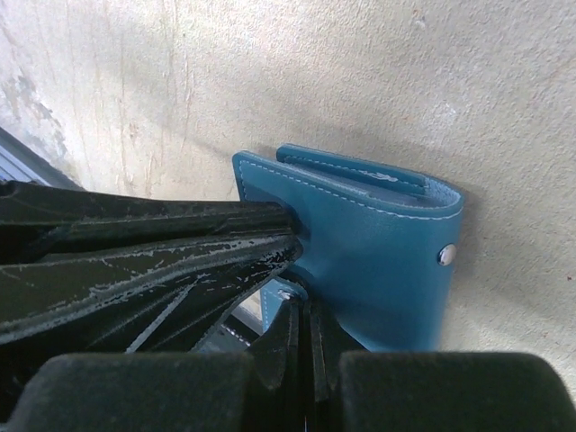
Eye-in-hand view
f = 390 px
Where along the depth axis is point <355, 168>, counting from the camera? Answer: I'd say 12.7 cm.
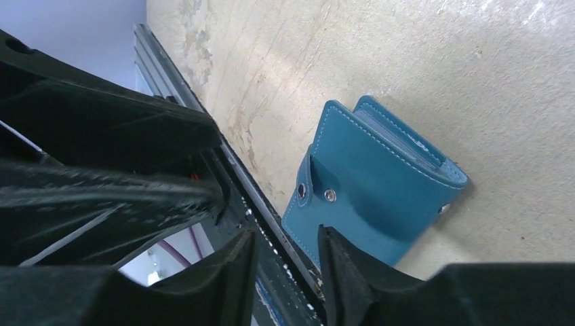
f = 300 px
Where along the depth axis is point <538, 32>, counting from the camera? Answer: I'd say 10.7 cm.
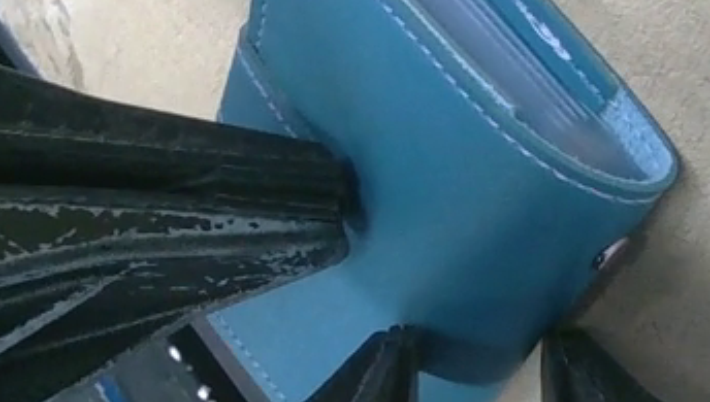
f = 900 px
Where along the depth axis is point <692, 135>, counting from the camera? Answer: I'd say 12.0 cm.
